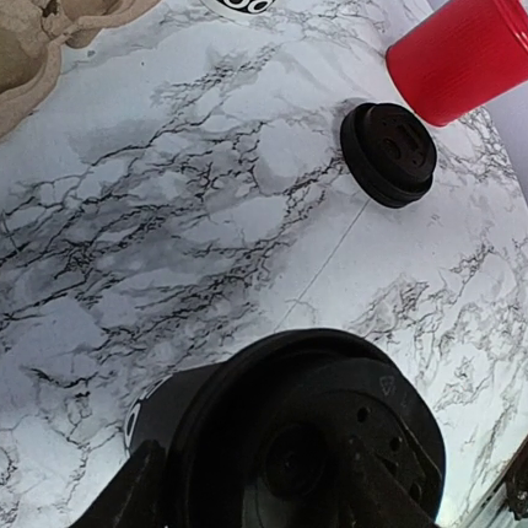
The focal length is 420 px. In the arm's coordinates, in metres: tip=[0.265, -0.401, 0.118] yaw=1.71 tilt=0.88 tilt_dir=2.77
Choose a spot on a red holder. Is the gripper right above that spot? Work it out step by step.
Red holder: at (478, 48)
Where the gripper would land: (250, 457)
Error right in the image ≈ 0.245 m
Error up in the image ≈ 0.273 m
Image right, in the arm's axes = (cos(yaw), sin(yaw)) = (cos(1.71), sin(1.71)) = (-0.139, 0.990)
Image up, in the arm's axes = (-sin(yaw), cos(yaw)) = (-0.990, -0.139)
Move = error right * image right + error up * image up = 0.245 * (-0.139, 0.990) + 0.273 * (-0.990, -0.139) = (-0.304, 0.205) m
Goal = tip + move = (0.265, -0.401) + (-0.304, 0.205) = (-0.039, -0.196) m
Length of the move = sqrt((-0.304)^2 + 0.205^2) = 0.367 m
Lined up (within 0.02 m)? 0.367 >= 0.02, so no
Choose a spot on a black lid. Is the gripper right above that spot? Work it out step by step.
Black lid: at (388, 146)
Where the gripper would land: (250, 457)
Error right in the image ≈ 0.170 m
Error up in the image ≈ 0.178 m
Image right, in the arm's axes = (cos(yaw), sin(yaw)) = (cos(1.71), sin(1.71)) = (-0.139, 0.990)
Image up, in the arm's axes = (-sin(yaw), cos(yaw)) = (-0.990, -0.139)
Move = error right * image right + error up * image up = 0.170 * (-0.139, 0.990) + 0.178 * (-0.990, -0.139) = (-0.200, 0.144) m
Goal = tip + move = (0.265, -0.401) + (-0.200, 0.144) = (0.065, -0.257) m
Length of the move = sqrt((-0.200)^2 + 0.144^2) = 0.246 m
Lined up (within 0.02 m)? 0.246 >= 0.02, so no
